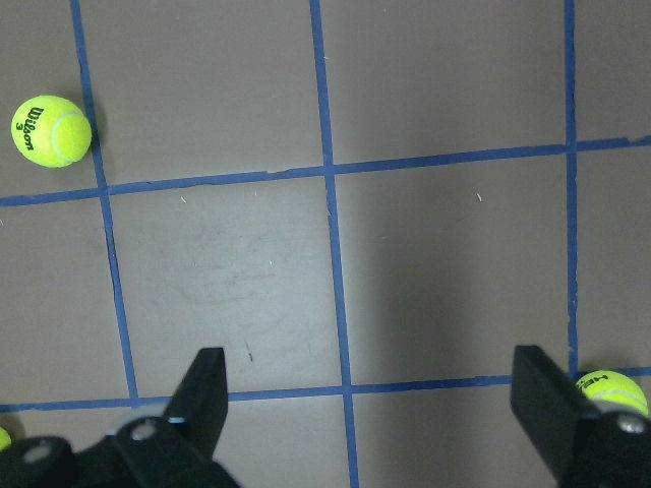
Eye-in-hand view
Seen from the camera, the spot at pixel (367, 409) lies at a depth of 51.7 centimeters.
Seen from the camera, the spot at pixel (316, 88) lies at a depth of 48.4 centimeters.
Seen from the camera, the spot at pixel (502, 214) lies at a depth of 48.2 centimeters.
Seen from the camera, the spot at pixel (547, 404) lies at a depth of 11.7 centimeters.
